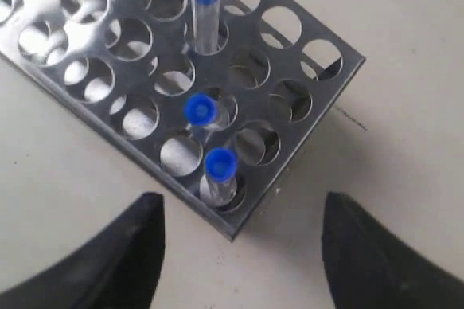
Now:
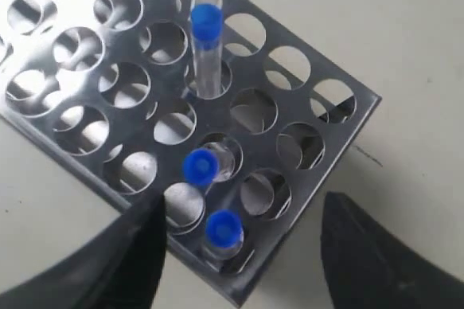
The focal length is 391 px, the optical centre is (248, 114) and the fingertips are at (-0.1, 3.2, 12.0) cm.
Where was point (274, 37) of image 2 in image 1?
out of view
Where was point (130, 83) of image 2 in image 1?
[133, 38]
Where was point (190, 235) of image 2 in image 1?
[190, 176]
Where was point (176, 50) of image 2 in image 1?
[176, 8]
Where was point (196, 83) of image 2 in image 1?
[195, 39]
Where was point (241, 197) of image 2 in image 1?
[236, 148]
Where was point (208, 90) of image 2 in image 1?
[206, 45]
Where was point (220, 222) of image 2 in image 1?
[217, 160]
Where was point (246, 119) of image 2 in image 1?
[241, 79]
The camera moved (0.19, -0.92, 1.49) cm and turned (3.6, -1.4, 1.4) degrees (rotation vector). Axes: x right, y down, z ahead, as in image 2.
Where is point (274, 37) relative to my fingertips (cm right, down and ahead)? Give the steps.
Same point in image 1: out of view, so can't triangulate
Depth by eye ≈ 18.2 cm
Right of the camera = (x - centre x) * depth / focal length = (274 - 248) * 18.2 / 391 = 1.2 cm
Down from the camera = (y - centre y) * depth / focal length = (37 - 114) * 18.2 / 391 = -3.6 cm
Offset = (right, down, depth) - fingertips = (1.2, -3.6, 18.2) - (-0.1, 3.2, 12.0) = (1.3, -6.8, 6.2) cm
Between the fingers? no
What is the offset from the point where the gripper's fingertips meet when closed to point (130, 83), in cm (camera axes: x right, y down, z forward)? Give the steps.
Same point in image 1: (133, 38)
Lens distortion: small
Corrected for the turn = (133, 38) rotated by (-3.6, 1.4, -1.4) degrees = (143, 66)
Shift in y = 66 - 83 = -17 px
Pixels from centre = 66 - 114 = -48 px
Depth = (focal length * move down - pixels from centre * move ahead) / shift = (391 * (-0.92) - (-48) * 1.49) / (-17) = (-359.72 - (-71.52)) / (-17) = -288.2 / (-17) = 17.0 cm
Right of the camera = (x - centre x) * depth / focal length = (130 - 248) * 17.0 / 391 = -5.1 cm
Down from the camera = (y - centre y) * depth / focal length = (83 - 114) * 17.0 / 391 = -1.3 cm
Offset = (right, down, depth) - fingertips = (-5.1, -1.3, 17.0) - (-0.1, 3.2, 12.0) = (-5.0, -4.5, 5.0) cm
Between the fingers? no
